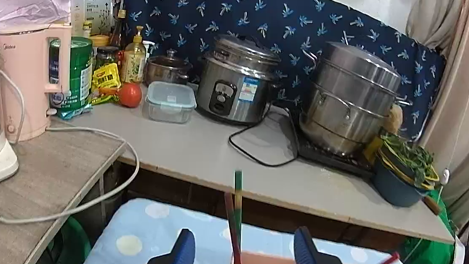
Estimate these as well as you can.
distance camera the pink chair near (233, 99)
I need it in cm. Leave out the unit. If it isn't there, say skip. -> skip
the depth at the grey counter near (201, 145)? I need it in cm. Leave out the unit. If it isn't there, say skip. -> 67.3
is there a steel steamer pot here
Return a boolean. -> True
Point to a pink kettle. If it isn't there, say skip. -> (33, 82)
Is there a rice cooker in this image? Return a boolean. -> True
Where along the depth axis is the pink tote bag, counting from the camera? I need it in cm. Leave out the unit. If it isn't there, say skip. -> skip
